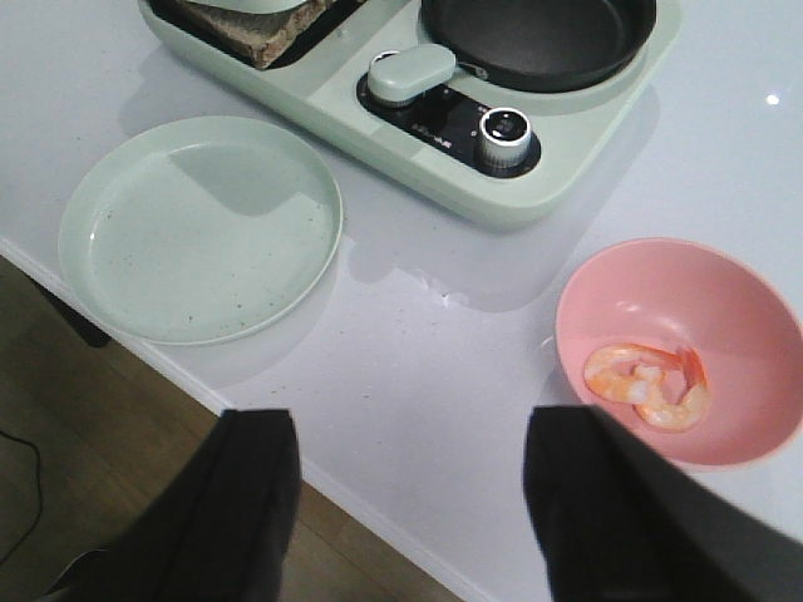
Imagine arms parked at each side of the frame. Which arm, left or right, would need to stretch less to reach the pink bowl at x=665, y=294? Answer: right
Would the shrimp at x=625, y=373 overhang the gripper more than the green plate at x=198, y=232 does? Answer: no
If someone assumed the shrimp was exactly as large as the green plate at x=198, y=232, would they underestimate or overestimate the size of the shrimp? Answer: overestimate
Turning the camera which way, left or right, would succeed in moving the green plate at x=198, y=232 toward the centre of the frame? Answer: left
